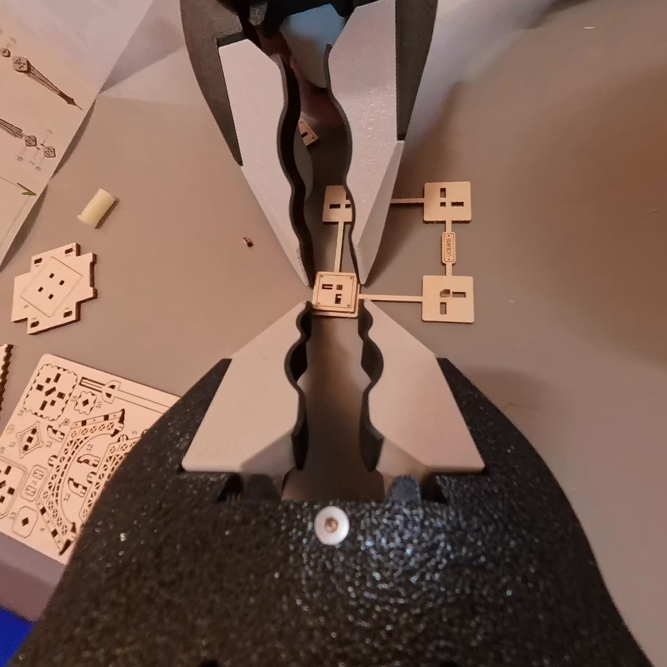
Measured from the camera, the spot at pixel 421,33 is 3.8 inches away.
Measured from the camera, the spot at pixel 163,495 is 2.3 inches away.
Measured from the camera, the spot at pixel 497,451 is 2.6 inches away.
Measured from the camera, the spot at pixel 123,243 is 7.4 inches away.
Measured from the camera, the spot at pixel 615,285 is 5.5 inches away.
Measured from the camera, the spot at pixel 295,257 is 5.7 inches away.
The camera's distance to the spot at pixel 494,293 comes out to 5.8 inches.
